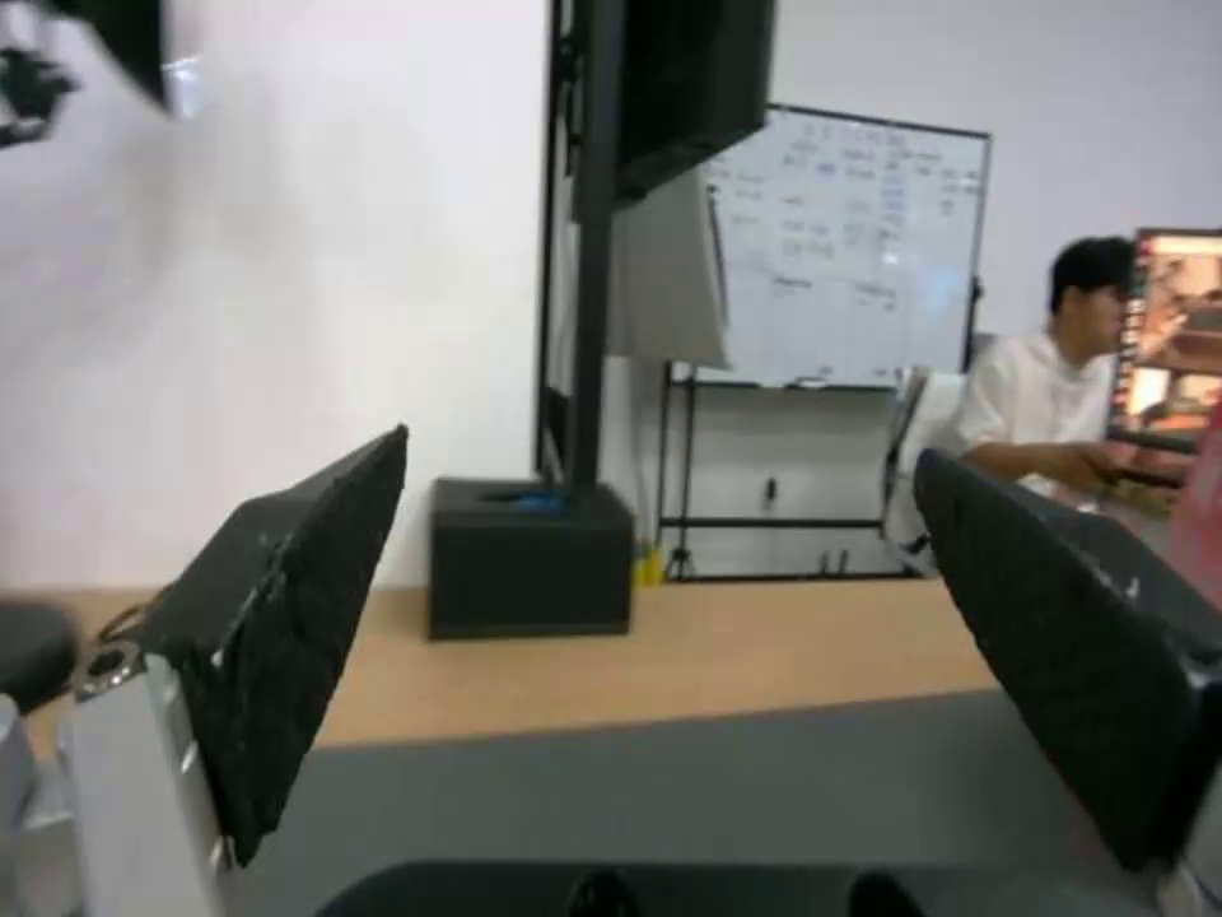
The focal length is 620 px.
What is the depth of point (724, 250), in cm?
270.7
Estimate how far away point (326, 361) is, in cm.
65.0
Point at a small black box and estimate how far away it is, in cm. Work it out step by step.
Pixel: (532, 562)
Edge pixels: (431, 558), (632, 560)
Size in the image = sqrt((632 - 431)^2 + (560 - 558)^2) = 201 px
Physical size ≈ 19.6 cm
Depth = focal length * physical size / size in the image = 620 * 19.6 / 201 = 60.5 cm
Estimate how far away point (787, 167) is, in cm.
272.4
